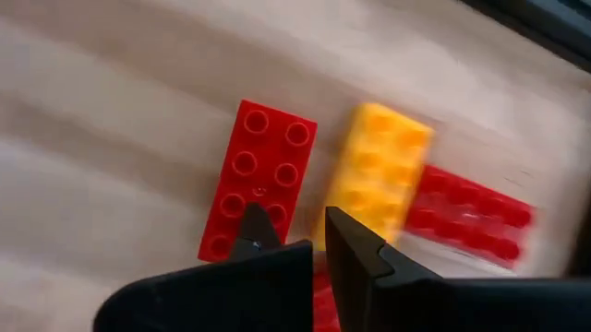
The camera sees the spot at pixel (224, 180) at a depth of 11.5cm.
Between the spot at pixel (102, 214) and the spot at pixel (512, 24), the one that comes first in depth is the spot at pixel (102, 214).
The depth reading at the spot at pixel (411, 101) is 15.1cm.
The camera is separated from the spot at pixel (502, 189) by 16.2cm.
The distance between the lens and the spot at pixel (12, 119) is 11.8cm.
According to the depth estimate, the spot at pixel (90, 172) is 12.4cm from the camera.
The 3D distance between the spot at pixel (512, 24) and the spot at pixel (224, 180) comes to 16.9cm.
